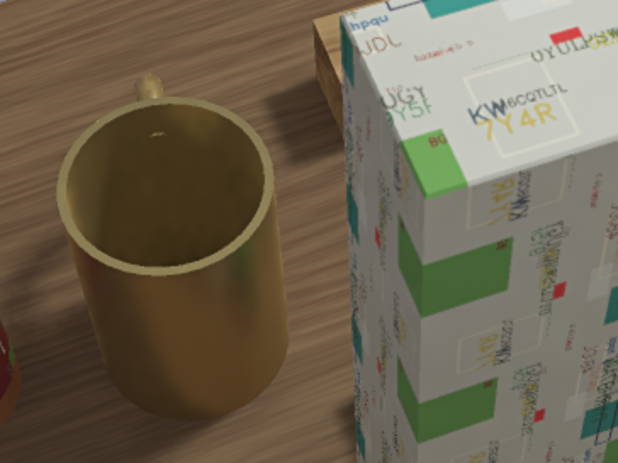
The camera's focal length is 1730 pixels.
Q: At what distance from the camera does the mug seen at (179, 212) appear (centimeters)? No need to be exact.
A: 65
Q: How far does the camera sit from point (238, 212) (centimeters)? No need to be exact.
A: 64
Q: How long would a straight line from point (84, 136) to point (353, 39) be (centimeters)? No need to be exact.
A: 22
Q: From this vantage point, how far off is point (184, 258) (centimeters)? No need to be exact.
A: 68
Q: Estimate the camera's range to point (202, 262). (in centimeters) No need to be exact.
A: 56
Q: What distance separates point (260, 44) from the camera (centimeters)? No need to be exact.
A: 74
